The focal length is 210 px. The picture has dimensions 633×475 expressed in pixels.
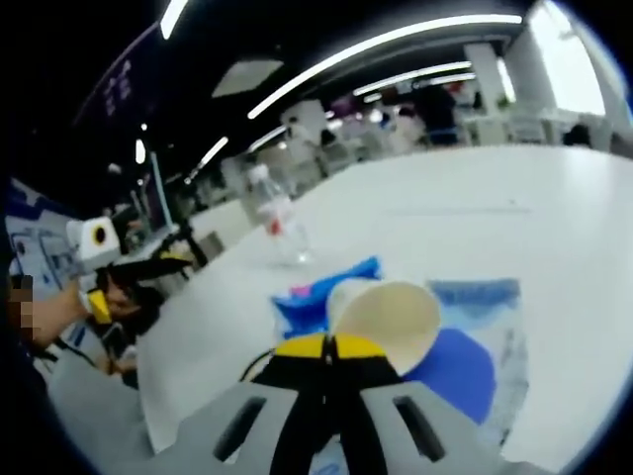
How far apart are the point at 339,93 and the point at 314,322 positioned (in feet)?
15.378

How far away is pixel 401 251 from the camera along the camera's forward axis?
28.6cm

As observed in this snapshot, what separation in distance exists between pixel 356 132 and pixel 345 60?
6.313 ft

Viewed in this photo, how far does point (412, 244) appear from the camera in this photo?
28.9cm

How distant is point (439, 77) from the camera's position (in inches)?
127.49

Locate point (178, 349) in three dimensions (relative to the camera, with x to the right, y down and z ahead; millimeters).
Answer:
(-250, 184, 255)

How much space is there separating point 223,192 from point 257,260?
486.9cm

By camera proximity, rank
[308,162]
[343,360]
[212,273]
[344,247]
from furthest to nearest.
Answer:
[308,162]
[212,273]
[344,247]
[343,360]

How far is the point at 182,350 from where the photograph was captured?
0.825 ft

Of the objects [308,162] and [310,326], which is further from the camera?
[308,162]

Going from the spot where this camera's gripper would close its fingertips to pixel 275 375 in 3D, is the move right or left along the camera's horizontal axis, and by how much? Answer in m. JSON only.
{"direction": "left", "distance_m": 0.030}

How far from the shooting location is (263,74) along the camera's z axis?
230.2cm

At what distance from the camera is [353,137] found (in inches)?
119.11

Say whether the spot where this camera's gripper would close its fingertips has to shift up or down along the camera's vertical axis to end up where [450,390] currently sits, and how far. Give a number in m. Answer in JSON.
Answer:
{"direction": "down", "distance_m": 0.047}

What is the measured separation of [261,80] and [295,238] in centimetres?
340.1

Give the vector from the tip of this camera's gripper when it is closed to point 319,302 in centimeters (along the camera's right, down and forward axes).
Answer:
(-1.8, 1.0, 9.1)

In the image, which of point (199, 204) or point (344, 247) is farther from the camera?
point (199, 204)

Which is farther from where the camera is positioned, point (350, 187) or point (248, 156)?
point (248, 156)

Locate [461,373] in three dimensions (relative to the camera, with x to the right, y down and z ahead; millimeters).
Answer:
(96, 94, 104)

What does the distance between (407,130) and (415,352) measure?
266.4 cm

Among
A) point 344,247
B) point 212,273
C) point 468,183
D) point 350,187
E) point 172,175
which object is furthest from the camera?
point 172,175

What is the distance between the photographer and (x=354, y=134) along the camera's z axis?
3.111 meters

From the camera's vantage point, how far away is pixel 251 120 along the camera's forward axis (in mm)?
4211

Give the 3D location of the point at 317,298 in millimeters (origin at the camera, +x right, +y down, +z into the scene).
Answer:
(-9, 62, 222)

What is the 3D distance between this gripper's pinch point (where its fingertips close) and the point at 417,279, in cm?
13.8

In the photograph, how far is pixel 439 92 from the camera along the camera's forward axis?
66.41 inches

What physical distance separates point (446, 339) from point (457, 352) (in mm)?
17
